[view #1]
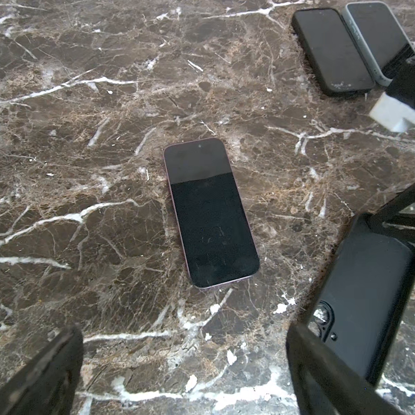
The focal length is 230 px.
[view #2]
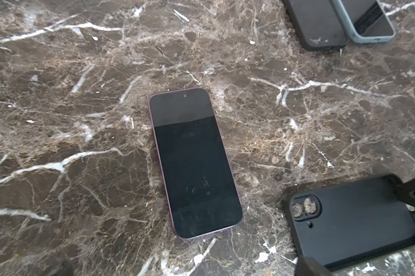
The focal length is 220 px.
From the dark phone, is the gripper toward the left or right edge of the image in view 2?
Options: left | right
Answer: left
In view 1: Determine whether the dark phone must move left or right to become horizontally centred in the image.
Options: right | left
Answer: left
